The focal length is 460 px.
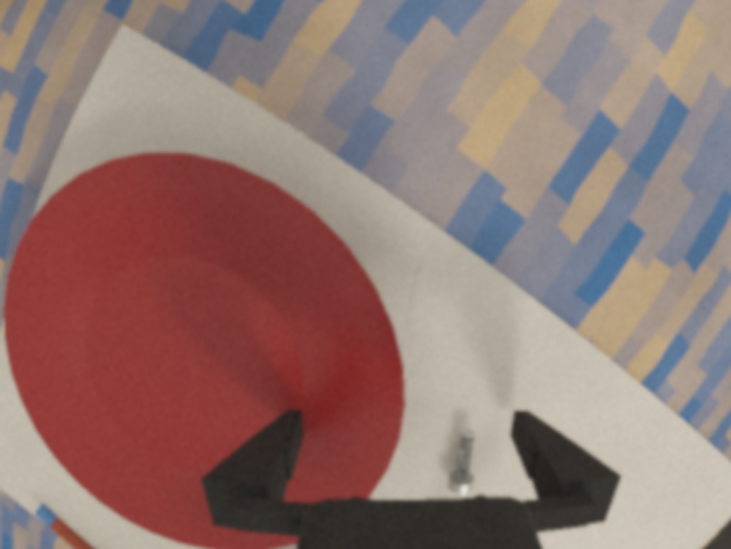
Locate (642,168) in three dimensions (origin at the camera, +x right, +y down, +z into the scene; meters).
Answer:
(0.108, -0.043, 0.152)

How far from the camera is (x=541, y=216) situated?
0.521 feet

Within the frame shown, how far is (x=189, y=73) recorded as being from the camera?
147mm

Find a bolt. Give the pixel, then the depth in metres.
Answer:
[462,475], 0.175 metres

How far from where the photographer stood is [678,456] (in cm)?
18.3

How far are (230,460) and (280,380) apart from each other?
1.72 inches

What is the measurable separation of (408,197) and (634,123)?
3.70 inches

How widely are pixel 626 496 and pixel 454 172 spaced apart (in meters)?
0.185

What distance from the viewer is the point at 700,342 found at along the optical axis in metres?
0.170

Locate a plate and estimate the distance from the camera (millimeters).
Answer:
(197, 340), 168 millimeters

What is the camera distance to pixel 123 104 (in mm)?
150

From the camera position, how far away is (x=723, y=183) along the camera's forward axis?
151 millimetres

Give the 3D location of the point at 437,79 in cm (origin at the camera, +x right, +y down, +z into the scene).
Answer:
(2.5, -6.8, 14.8)

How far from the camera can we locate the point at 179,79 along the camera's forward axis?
0.147m

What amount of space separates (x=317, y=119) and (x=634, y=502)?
0.783ft

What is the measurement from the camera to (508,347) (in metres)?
0.169
